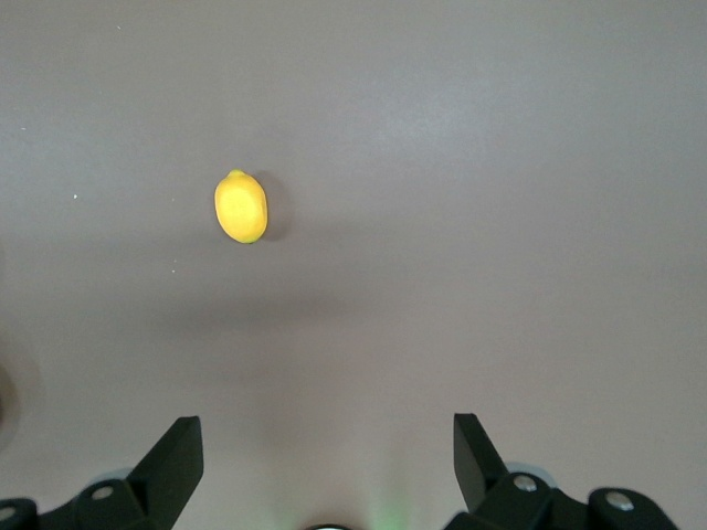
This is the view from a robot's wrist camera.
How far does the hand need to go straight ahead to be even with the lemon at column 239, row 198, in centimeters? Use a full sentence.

Ignoring sideways offset, the lemon at column 239, row 198 is ahead of the fingertips along the gripper's pointing direction by 35.8 cm.

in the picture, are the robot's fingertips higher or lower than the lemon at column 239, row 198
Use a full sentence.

The robot's fingertips are lower in the picture.

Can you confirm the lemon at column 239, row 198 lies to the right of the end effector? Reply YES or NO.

NO

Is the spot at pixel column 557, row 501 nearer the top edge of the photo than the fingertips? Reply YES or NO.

NO.

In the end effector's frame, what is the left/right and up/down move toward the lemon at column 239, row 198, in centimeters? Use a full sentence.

The sideways and vertical offset from the gripper's axis to the lemon at column 239, row 198 is 12.5 cm to the left and 10.1 cm up.

